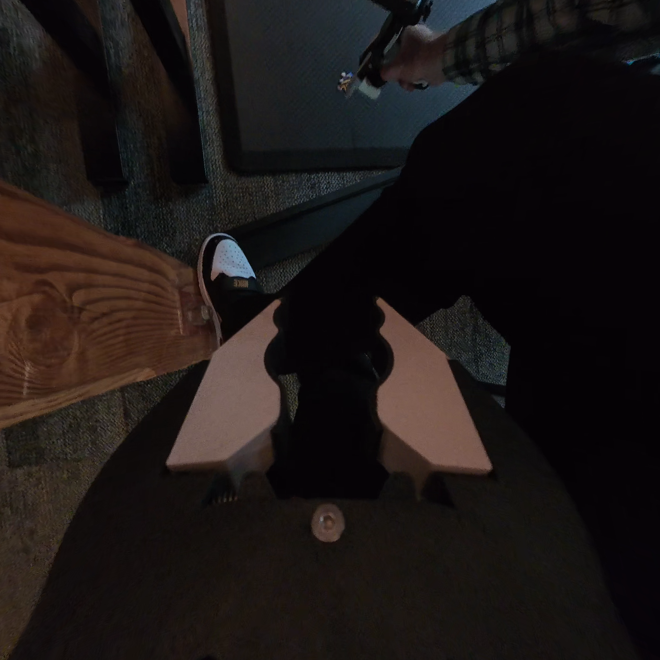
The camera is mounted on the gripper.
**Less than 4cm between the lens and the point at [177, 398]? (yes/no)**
no

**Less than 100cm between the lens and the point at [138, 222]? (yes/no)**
yes

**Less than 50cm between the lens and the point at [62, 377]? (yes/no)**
yes

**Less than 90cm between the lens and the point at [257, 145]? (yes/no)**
yes

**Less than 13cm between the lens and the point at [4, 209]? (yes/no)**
no

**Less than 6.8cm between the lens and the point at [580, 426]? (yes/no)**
no

